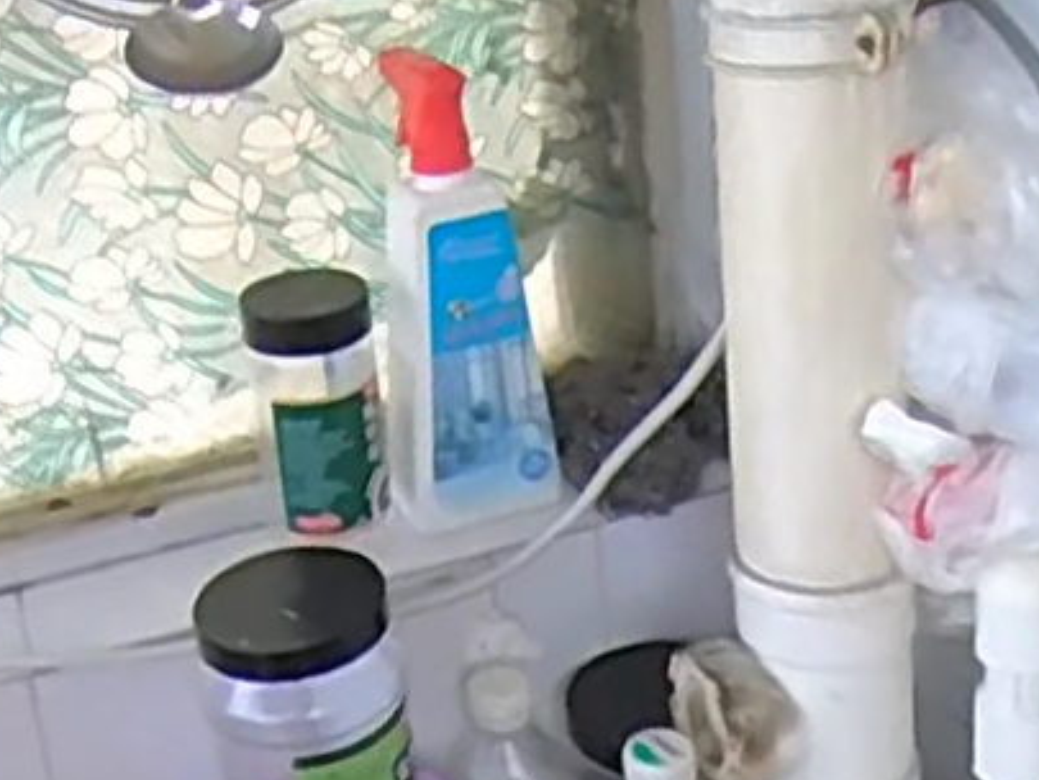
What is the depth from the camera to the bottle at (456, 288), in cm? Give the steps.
Edge pixels: (413, 49), (481, 521)
Real size across the view ≈ 24.4 cm
Apparent size = √((481 - 413)² + (521 - 49)²) = 477 px
Focal length ≈ 1610 px
Distance = focal length · real size / apparent size = 1610 · 24.4 / 477 = 82.4 cm
